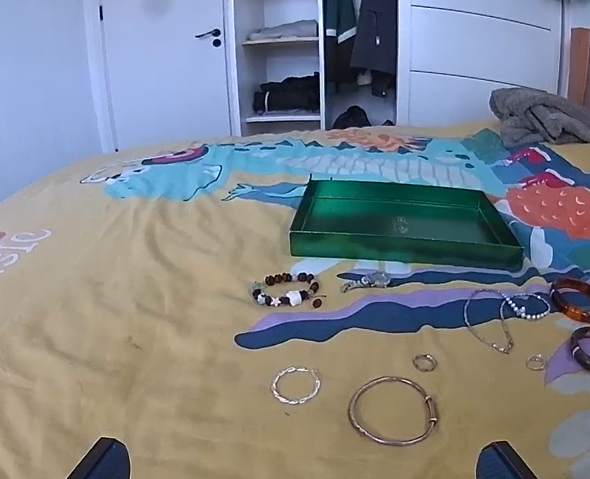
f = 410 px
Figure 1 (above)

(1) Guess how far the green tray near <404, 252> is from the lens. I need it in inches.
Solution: 19.5 inches.
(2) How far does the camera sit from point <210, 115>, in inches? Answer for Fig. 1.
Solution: 94.5 inches.
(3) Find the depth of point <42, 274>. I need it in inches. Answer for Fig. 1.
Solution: 20.6 inches.
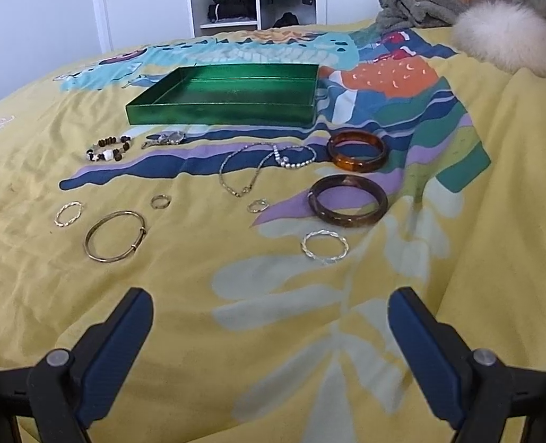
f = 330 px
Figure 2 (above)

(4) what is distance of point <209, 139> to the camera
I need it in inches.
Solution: 16.9 inches.
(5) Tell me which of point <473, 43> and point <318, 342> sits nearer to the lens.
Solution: Point <318, 342>.
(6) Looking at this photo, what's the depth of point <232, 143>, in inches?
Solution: 16.3 inches.
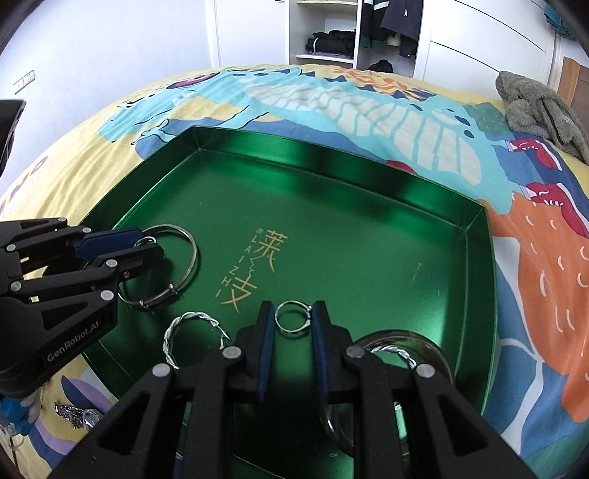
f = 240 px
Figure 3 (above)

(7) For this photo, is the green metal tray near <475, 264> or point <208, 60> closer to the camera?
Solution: The green metal tray near <475, 264>.
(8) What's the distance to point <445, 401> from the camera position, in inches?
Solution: 1.8 inches.
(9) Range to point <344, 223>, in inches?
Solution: 6.7 inches.
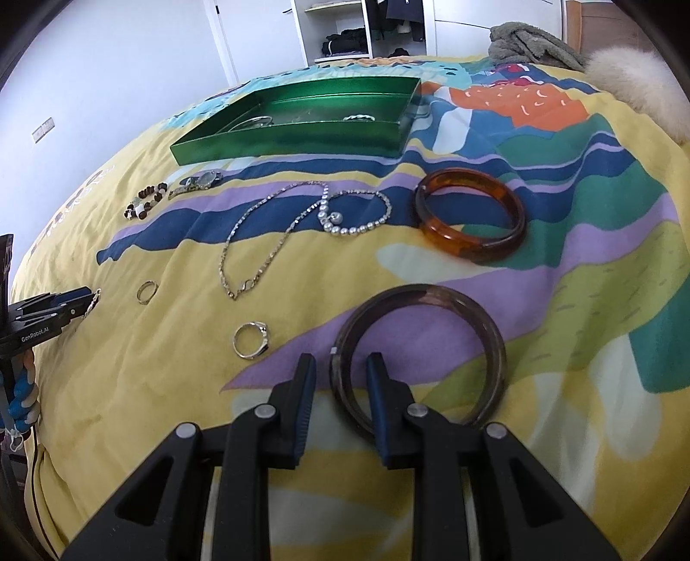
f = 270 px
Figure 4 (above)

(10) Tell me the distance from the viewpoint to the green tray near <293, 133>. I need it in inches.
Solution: 8.4 inches.
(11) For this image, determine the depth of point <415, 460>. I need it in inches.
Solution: 2.5 inches.
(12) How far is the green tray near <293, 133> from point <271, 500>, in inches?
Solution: 10.5 inches.
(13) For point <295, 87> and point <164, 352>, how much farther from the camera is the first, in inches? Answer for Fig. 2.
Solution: 14.4 inches.
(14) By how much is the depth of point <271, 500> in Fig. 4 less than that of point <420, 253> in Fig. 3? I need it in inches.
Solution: 3.0 inches.
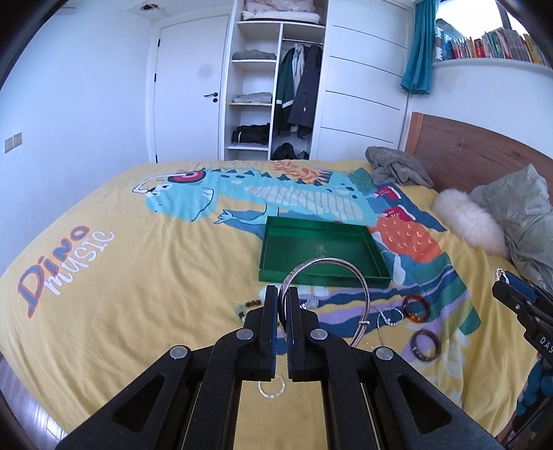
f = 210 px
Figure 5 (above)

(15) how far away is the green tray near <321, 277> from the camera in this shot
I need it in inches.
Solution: 17.0 inches.
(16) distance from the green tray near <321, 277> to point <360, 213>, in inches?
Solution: 15.9 inches.
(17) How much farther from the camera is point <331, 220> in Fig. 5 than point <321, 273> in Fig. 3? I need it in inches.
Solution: 20.6 inches.
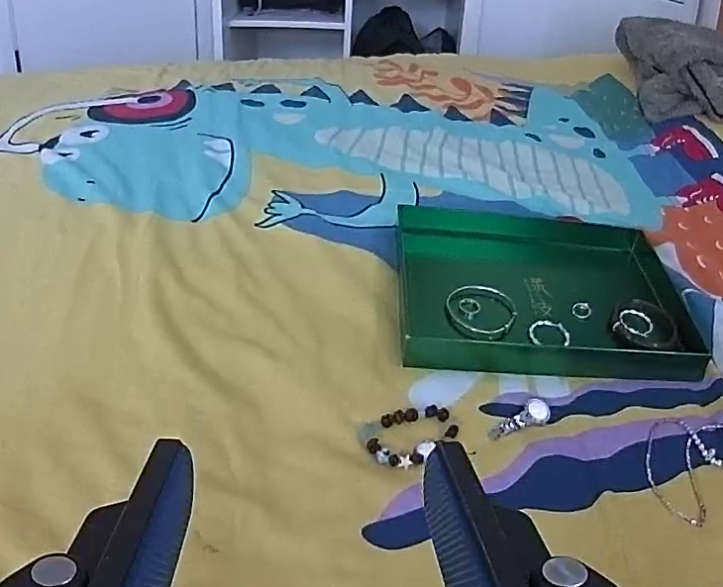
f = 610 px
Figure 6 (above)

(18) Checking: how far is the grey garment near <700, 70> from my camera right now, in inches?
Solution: 35.1 inches.
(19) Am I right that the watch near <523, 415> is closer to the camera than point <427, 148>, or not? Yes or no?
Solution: Yes.
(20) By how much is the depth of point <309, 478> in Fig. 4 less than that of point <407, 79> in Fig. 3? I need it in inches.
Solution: 21.4 inches.
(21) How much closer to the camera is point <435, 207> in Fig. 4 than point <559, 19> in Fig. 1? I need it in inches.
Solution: 47.3 inches.
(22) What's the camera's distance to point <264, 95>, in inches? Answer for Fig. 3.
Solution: 14.2 inches.
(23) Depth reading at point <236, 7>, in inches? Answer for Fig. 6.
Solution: 67.7 inches.
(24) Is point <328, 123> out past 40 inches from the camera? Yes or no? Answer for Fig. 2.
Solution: No.
